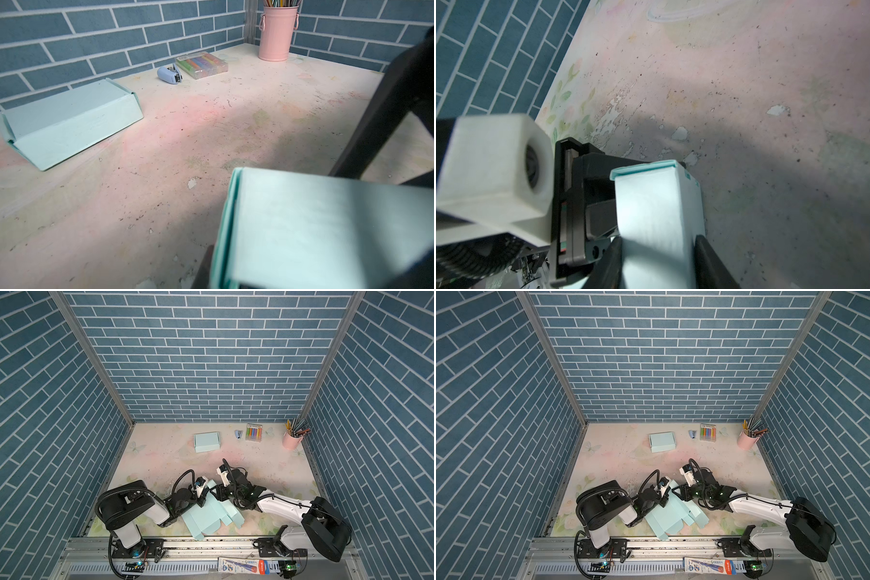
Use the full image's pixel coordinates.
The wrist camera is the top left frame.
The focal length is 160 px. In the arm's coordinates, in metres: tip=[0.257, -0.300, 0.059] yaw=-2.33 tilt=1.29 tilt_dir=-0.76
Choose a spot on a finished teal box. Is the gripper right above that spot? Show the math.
Finished teal box: pixel (69, 124)
Spot straight below the gripper: (224, 277)
Gap right in the image ≈ -0.206 m
Gap up in the image ≈ 0.156 m
Image right, in the arm's axes = (cos(yaw), sin(yaw)) = (cos(-2.33), sin(-2.33)) = (-0.688, -0.725)
Image up, in the arm's axes = (-sin(yaw), cos(yaw)) = (0.725, -0.688)
Move = gap right × image right + gap up × image up = -0.206 × (-0.688, -0.725) + 0.156 × (0.725, -0.688) = (0.255, 0.042) m
Goal = tip + move = (0.257, -0.300) + (0.255, 0.042) = (0.512, -0.258) m
Length of the move = √(0.255² + 0.042²) = 0.258 m
Lined up (within 0.02 m)? 0.258 ≥ 0.02, so no
